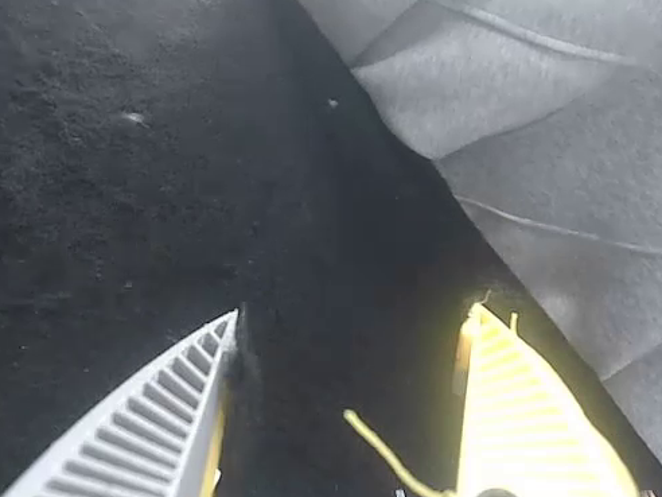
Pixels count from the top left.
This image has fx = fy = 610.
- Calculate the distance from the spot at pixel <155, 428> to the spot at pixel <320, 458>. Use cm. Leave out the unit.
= 16.9
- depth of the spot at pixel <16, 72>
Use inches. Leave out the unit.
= 9.6
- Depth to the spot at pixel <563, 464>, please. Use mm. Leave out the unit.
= 87
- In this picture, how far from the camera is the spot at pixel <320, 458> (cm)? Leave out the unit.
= 25.2
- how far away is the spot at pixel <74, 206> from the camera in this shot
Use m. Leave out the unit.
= 0.232
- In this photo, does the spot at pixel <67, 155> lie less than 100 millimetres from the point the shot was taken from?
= nope
